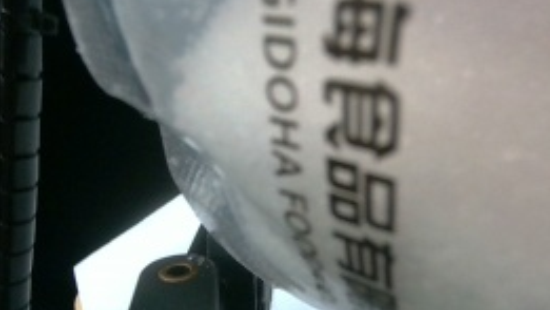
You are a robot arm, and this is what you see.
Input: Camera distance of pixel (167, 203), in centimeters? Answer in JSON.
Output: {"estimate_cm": 40.2}
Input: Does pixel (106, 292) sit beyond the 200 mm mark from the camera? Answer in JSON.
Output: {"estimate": true}
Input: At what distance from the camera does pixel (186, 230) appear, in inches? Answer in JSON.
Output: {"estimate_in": 14.1}
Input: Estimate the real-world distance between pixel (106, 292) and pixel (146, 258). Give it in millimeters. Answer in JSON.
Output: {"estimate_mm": 36}
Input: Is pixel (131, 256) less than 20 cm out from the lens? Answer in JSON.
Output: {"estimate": false}
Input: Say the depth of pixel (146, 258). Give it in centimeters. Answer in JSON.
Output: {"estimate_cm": 35.3}
